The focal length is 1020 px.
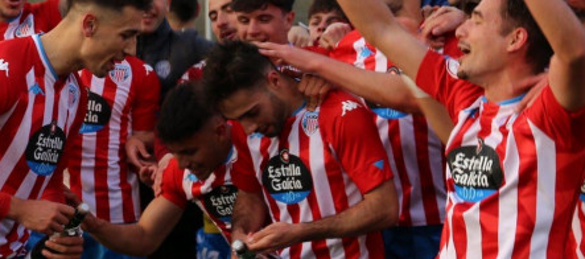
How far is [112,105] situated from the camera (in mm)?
5863

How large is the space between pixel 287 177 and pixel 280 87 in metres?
0.38

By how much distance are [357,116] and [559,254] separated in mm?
1241

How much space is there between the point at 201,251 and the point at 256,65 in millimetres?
1978

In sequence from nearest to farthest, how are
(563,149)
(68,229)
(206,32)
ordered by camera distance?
1. (563,149)
2. (68,229)
3. (206,32)

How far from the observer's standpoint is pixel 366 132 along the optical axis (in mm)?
4159

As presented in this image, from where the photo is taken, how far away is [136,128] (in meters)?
6.08

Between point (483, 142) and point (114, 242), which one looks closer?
point (483, 142)

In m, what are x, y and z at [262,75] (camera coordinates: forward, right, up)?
(4.16, -0.12, 0.22)

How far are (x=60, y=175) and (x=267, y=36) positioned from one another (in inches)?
70.6

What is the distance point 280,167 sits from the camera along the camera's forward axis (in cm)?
426

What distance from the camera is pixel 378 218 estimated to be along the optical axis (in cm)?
408

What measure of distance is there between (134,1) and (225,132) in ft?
2.49

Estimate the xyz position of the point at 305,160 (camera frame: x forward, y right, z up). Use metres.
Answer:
(4.24, 0.05, -0.13)

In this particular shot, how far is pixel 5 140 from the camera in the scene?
4036mm

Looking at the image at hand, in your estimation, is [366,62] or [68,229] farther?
[366,62]

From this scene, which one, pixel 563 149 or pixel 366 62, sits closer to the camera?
pixel 563 149

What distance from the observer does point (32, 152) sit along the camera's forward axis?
4.10 metres

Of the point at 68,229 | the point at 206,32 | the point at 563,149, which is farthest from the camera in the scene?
the point at 206,32

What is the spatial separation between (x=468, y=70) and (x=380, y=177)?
3.27ft

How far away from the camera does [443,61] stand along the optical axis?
3.64 meters

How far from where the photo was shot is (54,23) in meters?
5.39

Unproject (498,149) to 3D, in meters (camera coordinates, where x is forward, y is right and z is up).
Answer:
(3.15, 0.64, -0.06)
